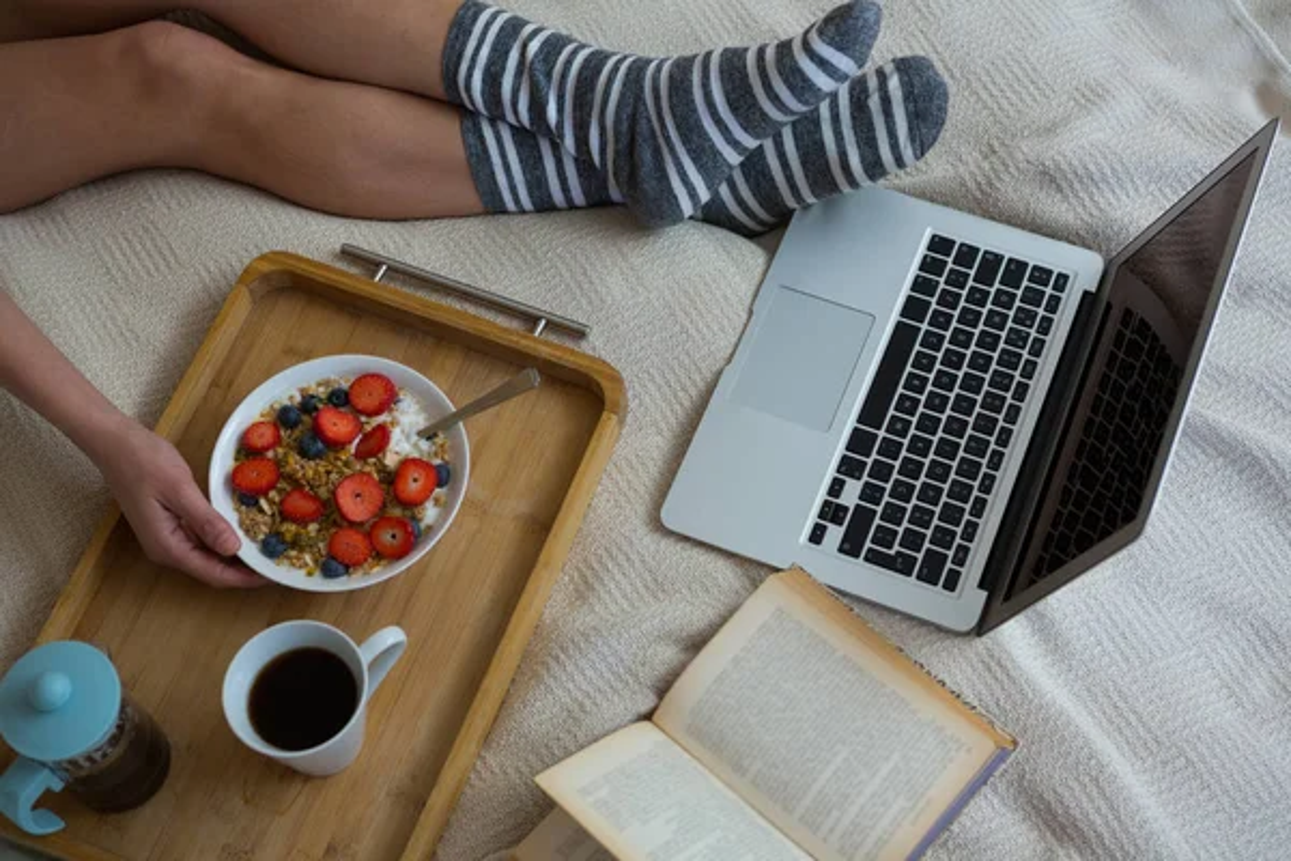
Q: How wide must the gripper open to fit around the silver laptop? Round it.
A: 0.3 m
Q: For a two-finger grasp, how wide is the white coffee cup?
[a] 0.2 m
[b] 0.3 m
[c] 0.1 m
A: c
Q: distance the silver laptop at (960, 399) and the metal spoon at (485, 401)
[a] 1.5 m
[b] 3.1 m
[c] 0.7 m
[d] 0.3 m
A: d
